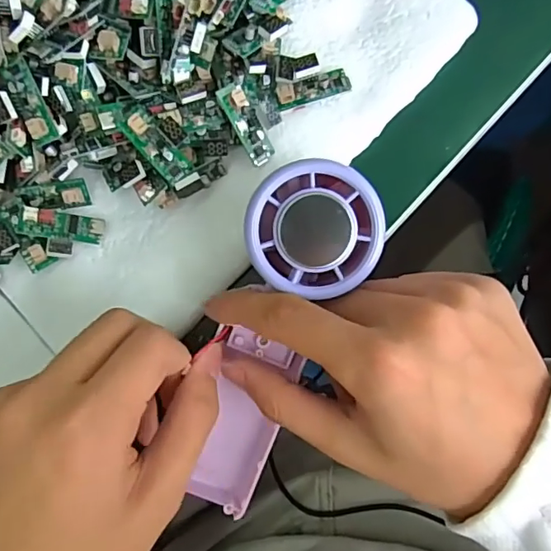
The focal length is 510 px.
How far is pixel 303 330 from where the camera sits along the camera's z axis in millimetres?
192

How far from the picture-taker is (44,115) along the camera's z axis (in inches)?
9.45

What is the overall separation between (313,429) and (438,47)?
19.4cm

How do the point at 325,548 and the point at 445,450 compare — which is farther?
the point at 325,548

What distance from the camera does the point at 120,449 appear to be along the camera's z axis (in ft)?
0.577

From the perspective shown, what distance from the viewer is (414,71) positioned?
0.257 m

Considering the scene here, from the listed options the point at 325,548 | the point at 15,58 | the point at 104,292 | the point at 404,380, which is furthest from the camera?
the point at 325,548

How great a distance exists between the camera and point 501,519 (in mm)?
182

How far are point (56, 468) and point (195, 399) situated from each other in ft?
0.190

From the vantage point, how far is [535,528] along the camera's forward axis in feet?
0.591

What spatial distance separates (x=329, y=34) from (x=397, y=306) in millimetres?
156

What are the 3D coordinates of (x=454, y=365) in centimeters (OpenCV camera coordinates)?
(6.2, 3.1, 17.8)

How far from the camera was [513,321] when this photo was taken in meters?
0.200

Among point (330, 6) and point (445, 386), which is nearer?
point (445, 386)

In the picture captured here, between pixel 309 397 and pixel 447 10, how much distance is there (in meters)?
0.200

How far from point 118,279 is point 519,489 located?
0.198m

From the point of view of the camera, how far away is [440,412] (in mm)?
176

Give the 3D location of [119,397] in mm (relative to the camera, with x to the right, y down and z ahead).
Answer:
(-54, 42, 177)

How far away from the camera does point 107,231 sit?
10.42 inches

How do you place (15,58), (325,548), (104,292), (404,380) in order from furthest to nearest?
(325,548), (104,292), (15,58), (404,380)

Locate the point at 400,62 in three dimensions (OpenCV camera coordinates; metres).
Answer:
(0.062, -0.106, 0.256)

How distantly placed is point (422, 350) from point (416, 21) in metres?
0.173
